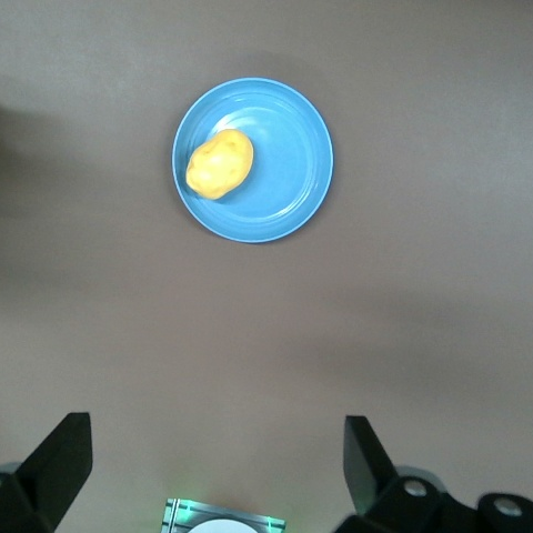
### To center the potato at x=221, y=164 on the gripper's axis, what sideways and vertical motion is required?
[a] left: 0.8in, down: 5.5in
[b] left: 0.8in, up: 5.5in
[b] left: 0.8in, up: 5.5in

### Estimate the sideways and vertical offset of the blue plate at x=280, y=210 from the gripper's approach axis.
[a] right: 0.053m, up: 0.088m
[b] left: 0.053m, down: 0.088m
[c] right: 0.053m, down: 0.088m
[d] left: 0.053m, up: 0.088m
[a] right: 0.053m, up: 0.088m

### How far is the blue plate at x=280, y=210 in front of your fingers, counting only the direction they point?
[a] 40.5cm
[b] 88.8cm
[a] 40.5cm

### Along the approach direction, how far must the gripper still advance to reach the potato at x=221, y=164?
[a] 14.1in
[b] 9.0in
[a] 14.1in

